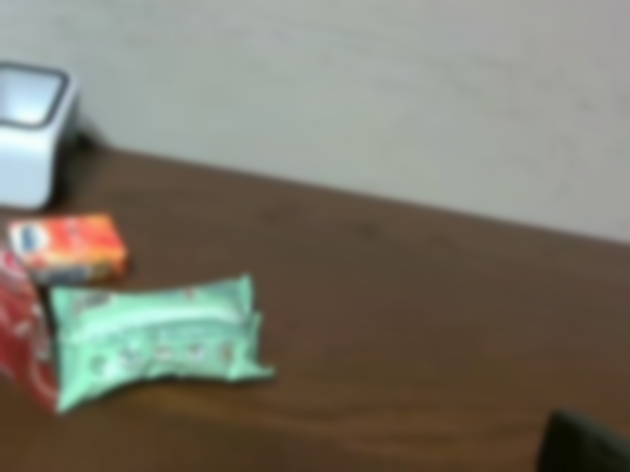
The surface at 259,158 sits 60.8 centimetres from the camera.
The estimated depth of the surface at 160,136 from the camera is 59.4 centimetres.
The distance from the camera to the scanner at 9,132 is 42.7 centimetres.
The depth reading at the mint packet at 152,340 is 31.0 centimetres.
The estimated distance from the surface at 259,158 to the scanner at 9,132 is 25.2 centimetres.
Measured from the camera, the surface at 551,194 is 63.8 centimetres away.
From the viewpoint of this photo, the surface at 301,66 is 56.6 centimetres away.
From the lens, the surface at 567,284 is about 55.2 centimetres away.
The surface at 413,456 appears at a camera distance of 32.4 centimetres.
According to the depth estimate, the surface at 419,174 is 62.3 centimetres from the camera.
